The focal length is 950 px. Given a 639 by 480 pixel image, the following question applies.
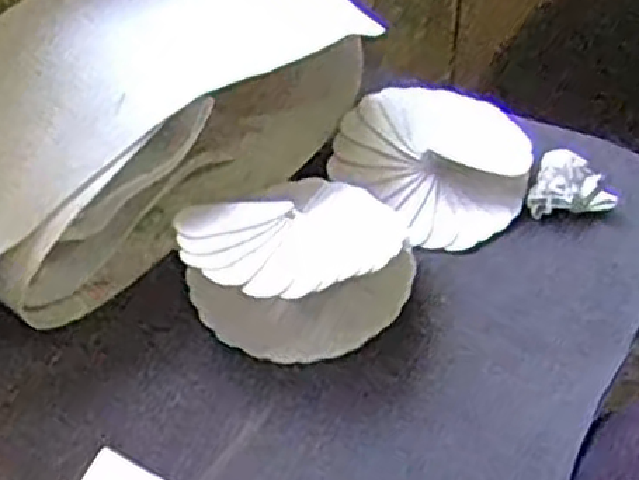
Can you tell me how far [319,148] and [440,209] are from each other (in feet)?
0.339

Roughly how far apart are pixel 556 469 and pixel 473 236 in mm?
186

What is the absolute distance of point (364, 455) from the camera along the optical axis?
509mm

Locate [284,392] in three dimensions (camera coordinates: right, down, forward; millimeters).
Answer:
(-20, 87, 543)

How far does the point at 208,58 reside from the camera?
60.4 cm

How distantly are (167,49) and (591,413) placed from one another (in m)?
0.340

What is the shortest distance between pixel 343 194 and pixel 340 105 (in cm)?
10.0

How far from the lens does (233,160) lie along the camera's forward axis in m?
0.679

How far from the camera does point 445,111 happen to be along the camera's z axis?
2.257 ft

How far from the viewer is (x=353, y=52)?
0.666 meters

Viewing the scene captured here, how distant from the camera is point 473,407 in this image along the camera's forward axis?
21.22 inches

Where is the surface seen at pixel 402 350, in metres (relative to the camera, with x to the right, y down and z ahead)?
(0.050, 0.065, 0.564)

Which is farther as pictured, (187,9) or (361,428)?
(187,9)

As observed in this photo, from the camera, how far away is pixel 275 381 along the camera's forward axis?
55.0 cm

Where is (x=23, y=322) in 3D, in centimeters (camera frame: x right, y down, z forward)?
(-17.3, 4.8, 56.8)

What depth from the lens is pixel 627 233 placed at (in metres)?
0.630

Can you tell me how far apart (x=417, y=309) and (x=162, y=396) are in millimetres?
162

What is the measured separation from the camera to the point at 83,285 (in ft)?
1.963

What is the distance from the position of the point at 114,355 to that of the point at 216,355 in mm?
59
